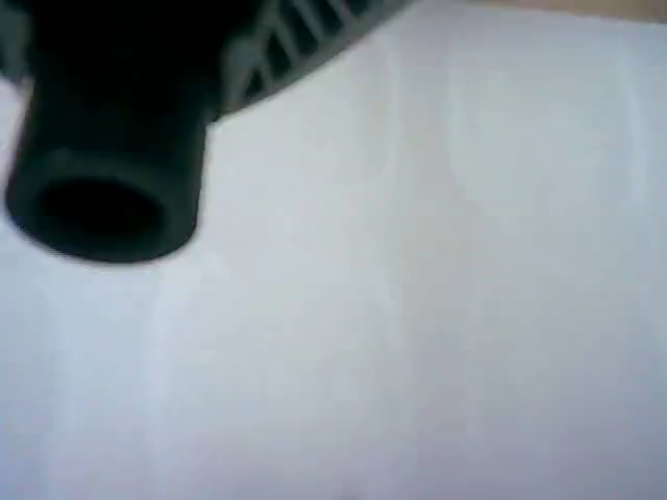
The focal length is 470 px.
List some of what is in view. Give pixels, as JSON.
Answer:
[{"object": "black sleeve", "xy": [103, 183]}]

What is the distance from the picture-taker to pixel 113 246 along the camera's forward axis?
75mm

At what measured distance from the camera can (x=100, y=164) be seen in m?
0.06

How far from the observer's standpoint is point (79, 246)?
75 millimetres
